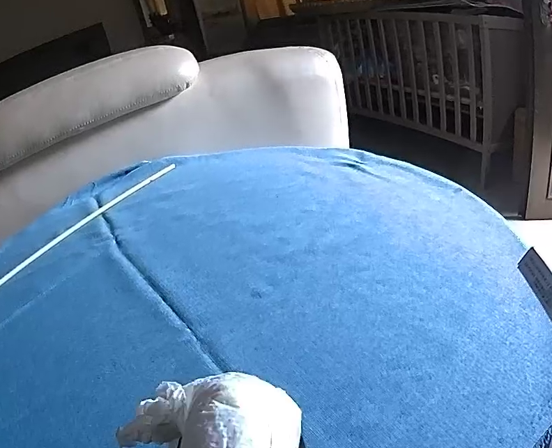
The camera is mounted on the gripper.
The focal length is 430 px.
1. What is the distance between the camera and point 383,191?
58.7 cm
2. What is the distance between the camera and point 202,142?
90.1 cm
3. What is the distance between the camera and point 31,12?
360.2 cm
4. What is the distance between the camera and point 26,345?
40.5 cm
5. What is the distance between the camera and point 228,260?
48.3 cm
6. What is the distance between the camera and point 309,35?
291.5 cm
